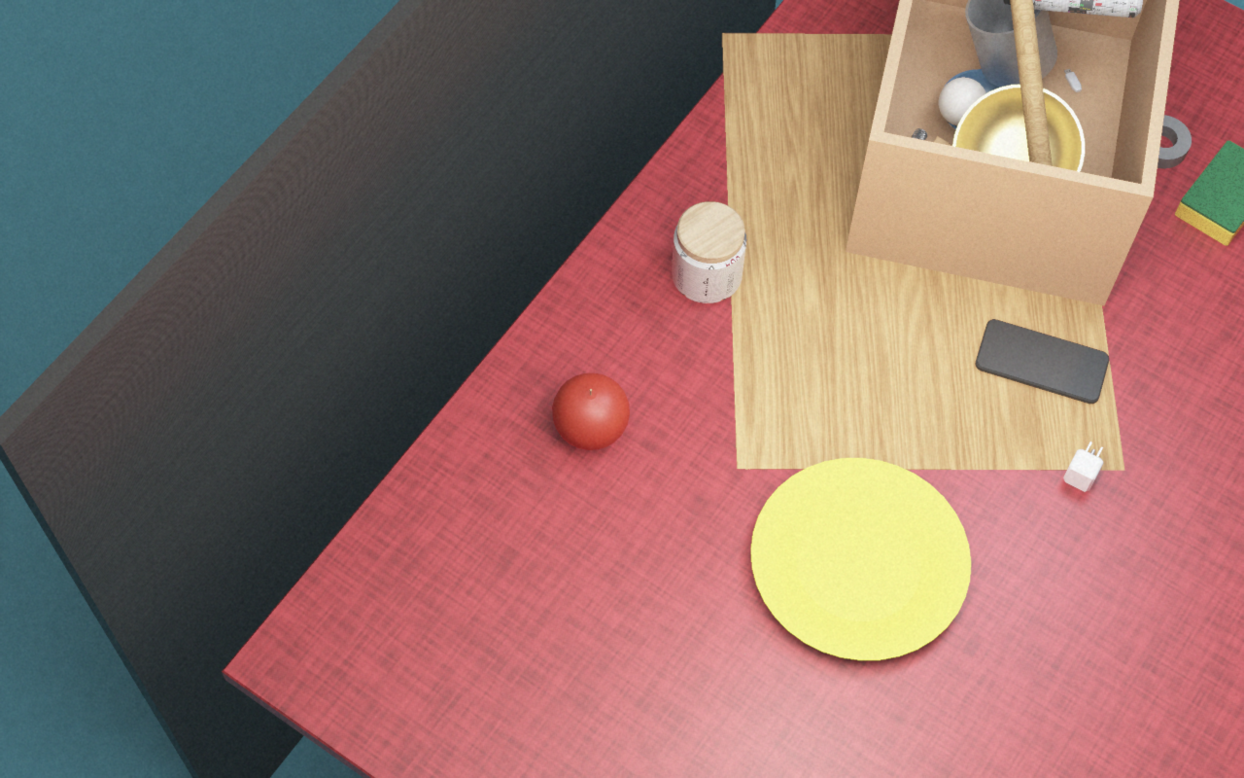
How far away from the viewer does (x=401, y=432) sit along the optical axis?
2598mm

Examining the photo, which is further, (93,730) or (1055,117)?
(93,730)

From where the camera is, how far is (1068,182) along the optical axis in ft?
6.684

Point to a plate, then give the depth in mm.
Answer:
(860, 558), 2062 mm

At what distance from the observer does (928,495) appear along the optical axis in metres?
2.082

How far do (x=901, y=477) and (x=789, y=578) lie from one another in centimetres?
16.8

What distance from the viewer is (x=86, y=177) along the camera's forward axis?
3.389 metres

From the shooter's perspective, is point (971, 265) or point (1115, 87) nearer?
point (971, 265)

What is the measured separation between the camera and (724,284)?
2179mm

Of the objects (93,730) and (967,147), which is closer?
(967,147)

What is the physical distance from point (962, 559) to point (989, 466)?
5.03 inches

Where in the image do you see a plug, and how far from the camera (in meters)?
[1084,469], 2.077 meters

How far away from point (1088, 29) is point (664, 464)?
79.6 cm

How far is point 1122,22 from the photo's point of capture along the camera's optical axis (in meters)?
2.374

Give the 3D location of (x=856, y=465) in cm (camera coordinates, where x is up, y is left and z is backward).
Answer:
(-8.2, -25.3, -209.7)

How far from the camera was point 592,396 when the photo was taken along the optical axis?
6.785 feet

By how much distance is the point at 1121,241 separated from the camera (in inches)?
82.89

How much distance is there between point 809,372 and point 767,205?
0.226 m

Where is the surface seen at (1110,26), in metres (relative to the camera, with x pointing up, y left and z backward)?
(0.444, -0.598, -2.385)
